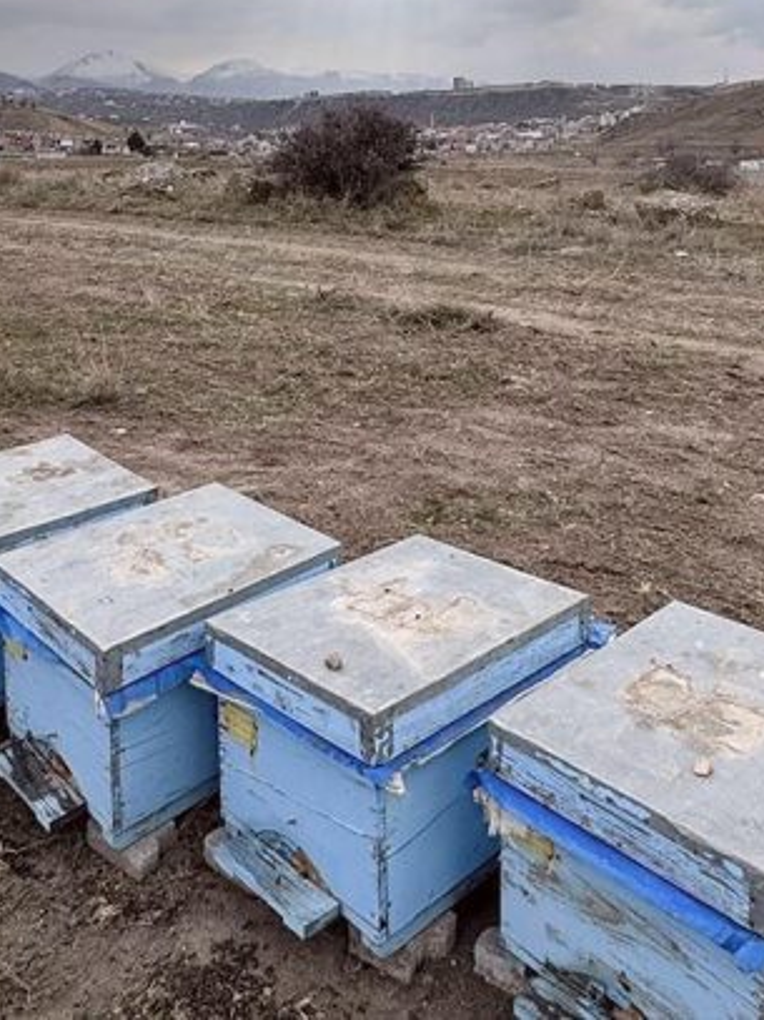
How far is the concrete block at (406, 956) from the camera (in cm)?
253.9
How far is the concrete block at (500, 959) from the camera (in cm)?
242.7
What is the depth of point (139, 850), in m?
2.850
